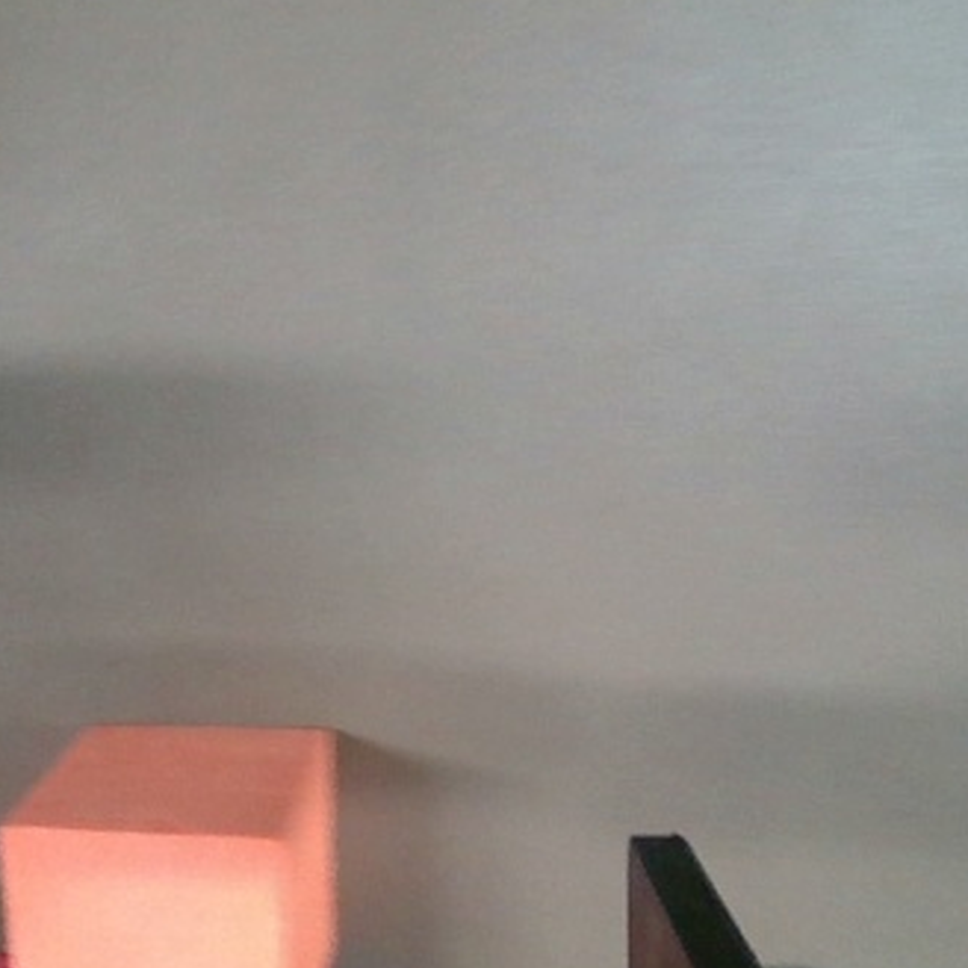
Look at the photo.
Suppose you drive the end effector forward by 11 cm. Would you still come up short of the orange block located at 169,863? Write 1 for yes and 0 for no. 0
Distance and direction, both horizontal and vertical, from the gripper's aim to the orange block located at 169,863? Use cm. 2.8 cm to the left and 3.0 cm down.
